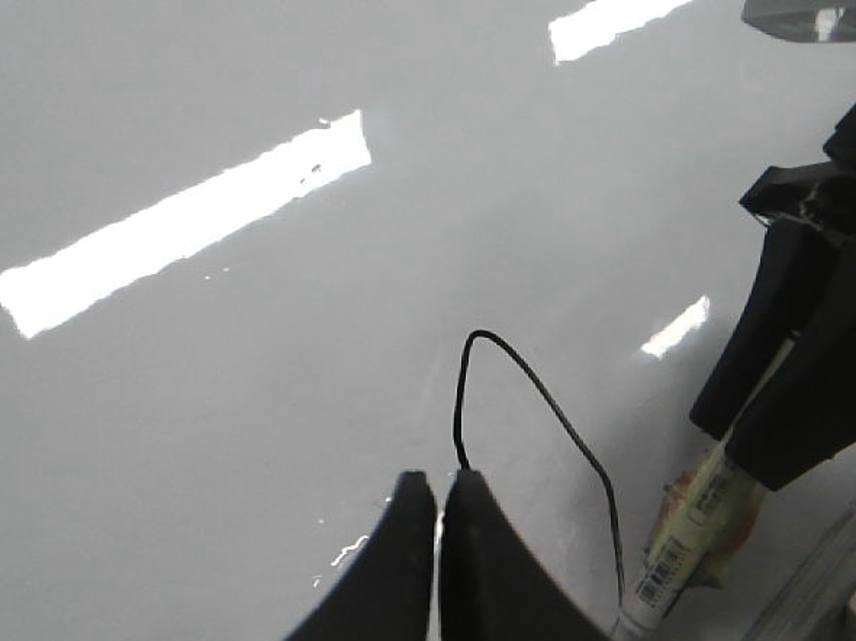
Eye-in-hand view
Input: Does the stroke near x=538, y=406 lie on the left-hand or right-hand side of the gripper?
Output: Right!
Input: how far do the fingers have to go forward to get to the stroke near x=538, y=406
Use inches.
Output: It's 5.8 inches.
